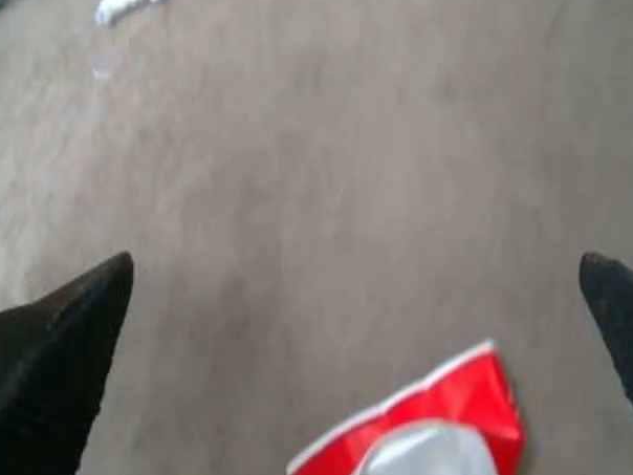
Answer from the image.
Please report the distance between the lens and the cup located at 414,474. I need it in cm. roughly 29.9 centimeters
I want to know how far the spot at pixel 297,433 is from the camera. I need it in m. roughly 0.377 meters
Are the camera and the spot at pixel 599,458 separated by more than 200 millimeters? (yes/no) yes
